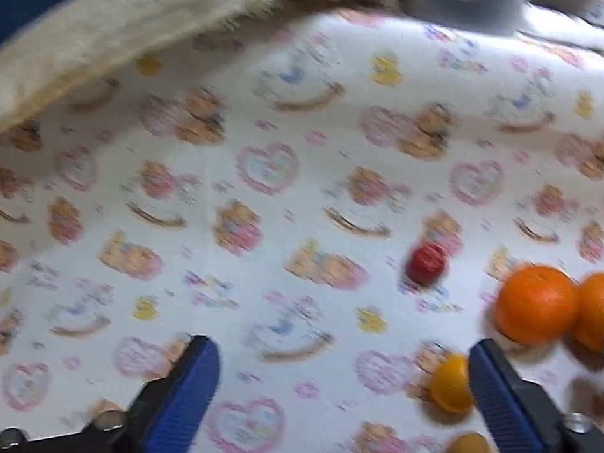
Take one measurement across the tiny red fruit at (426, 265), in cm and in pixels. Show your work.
Physical span: about 2.8 cm
Endpoints: (414, 283), (439, 246)
Span in the image = sqrt((439 - 414)^2 + (283 - 246)^2) = 45 px
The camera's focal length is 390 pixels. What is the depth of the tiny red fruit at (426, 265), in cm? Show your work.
Distance from the camera = focal length * physical span / span in the image = 390 * 2.8 / 45 = 24.3 cm
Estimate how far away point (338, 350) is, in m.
0.200
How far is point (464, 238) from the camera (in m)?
0.257
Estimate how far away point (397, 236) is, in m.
0.254
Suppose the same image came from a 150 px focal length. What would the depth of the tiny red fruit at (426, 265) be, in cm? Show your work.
Distance from the camera = focal length * physical span / span in the image = 150 * 2.8 / 45 = 9.3 cm
